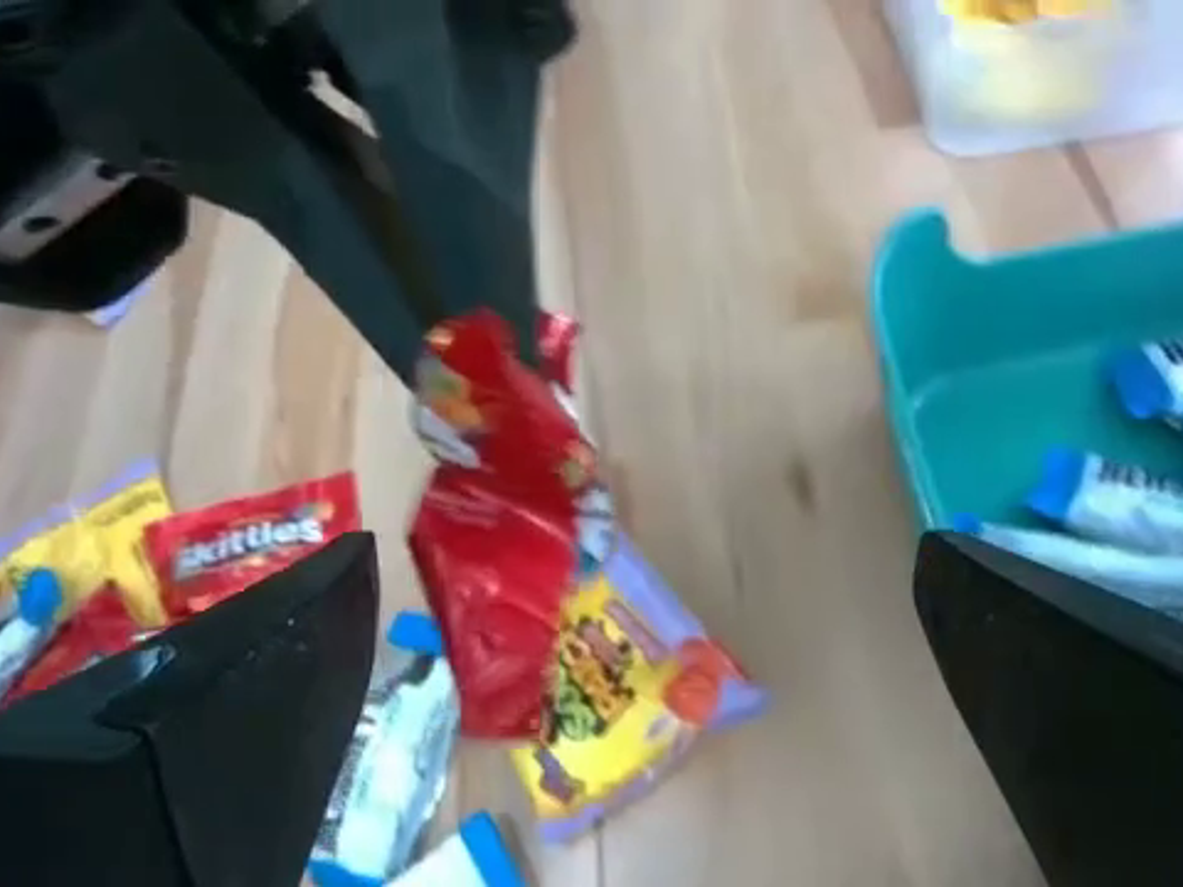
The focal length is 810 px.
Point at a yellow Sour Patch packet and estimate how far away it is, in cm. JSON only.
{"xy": [82, 540], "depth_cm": 31.8}
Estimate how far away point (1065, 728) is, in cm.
8.0
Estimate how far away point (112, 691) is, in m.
0.06
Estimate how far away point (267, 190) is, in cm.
12.5
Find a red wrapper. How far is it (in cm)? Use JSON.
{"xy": [218, 545], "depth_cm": 30.0}
